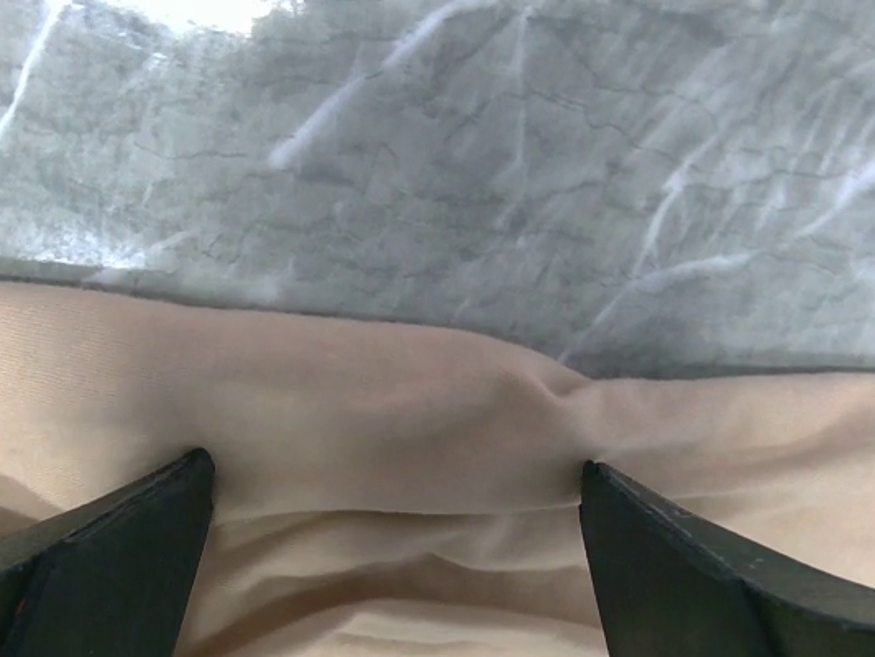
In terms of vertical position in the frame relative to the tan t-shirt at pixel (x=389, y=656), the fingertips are further up.
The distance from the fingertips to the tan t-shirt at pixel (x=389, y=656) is 6.7 cm.
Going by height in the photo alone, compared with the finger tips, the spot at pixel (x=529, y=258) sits higher.
